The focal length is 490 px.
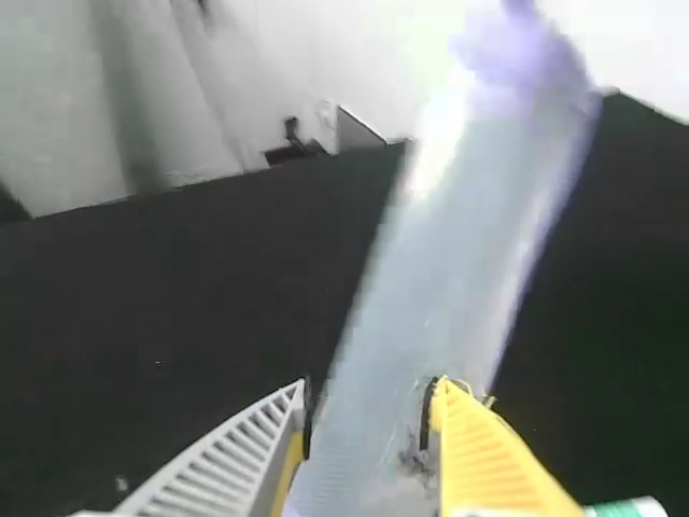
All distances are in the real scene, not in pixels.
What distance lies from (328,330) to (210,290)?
0.312ft

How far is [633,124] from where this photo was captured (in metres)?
0.543

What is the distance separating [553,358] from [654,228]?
0.179 metres

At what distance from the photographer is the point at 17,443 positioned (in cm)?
28.5

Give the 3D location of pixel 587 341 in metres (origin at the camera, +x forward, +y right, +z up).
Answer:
(0.339, 0.175, -0.061)

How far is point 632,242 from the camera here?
0.406 metres

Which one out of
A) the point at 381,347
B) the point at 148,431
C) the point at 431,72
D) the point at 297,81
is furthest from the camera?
the point at 297,81

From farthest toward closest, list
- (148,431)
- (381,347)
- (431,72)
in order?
(431,72) > (148,431) > (381,347)

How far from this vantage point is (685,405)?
0.994 feet

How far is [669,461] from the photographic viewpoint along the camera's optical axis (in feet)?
0.909

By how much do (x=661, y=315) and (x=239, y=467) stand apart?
0.359 meters

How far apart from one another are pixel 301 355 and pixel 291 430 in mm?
206

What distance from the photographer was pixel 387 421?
147mm

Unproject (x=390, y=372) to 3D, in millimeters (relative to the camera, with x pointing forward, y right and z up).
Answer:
(146, 17, -36)

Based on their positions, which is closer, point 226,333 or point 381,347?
point 381,347

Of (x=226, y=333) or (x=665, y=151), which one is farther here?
(x=665, y=151)

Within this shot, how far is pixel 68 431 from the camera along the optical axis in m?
0.290

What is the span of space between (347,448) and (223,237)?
0.285 meters

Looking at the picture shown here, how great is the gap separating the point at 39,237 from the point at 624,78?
2.581ft

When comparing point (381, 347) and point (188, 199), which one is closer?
point (381, 347)

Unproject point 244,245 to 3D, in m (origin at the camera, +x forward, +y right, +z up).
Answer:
(0.400, -0.072, 0.007)

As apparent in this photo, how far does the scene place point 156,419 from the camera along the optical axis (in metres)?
0.295

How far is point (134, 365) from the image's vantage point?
1.047 feet
